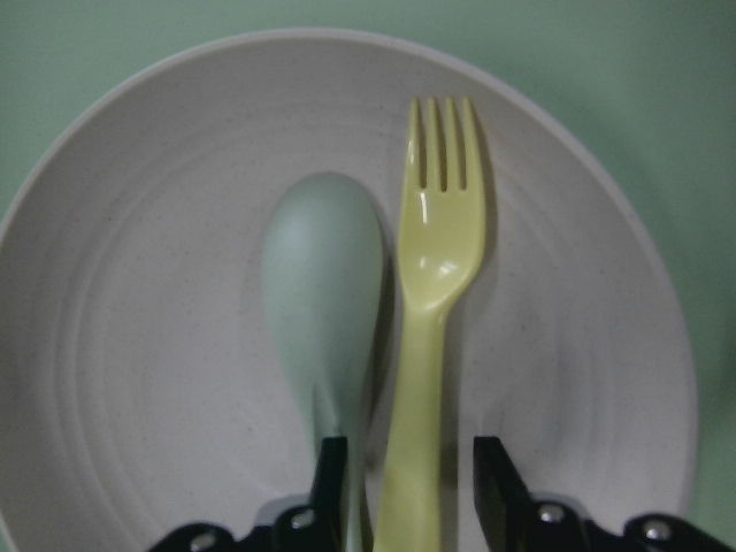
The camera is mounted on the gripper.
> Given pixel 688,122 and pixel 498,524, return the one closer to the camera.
pixel 498,524
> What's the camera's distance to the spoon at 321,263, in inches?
6.2
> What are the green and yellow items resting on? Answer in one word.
Plate
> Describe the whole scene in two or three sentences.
A pale green spoon and a yellow fork lie side by side on a light, pinkish-grey round plate. The plate sits on a green surface. Two black gripper fingers reach in from the bottom edge, on either side of the fork's handle.
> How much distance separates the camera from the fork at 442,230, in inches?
5.9
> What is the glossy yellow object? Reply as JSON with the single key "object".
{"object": "fork"}
